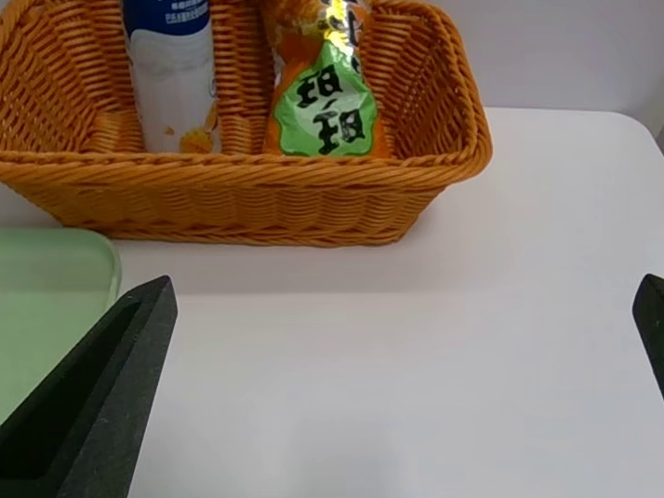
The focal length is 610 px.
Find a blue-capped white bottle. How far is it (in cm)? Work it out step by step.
Location: (166, 53)
Edges: (130, 70), (213, 63)
Span in the image = sqrt((213 - 130)^2 + (70 - 63)^2) = 83 px
Actual span: about 4.6 cm
Distance from the camera = focal length * actual span / span in the image = 610 * 4.6 / 83 = 33.8 cm
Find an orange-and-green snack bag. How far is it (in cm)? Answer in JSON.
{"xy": [320, 74], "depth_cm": 35.5}
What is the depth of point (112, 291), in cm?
35.4
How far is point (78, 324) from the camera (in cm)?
34.3
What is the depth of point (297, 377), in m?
0.334
